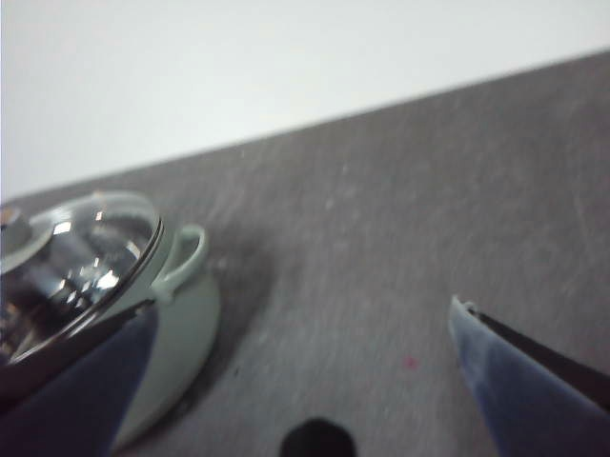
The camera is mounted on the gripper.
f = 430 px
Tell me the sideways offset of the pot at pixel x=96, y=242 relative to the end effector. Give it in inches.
Left 8.5in

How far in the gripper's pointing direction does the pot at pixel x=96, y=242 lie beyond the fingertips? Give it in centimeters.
29.4cm

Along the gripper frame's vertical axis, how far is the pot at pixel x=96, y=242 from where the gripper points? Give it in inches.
Down 3.9in

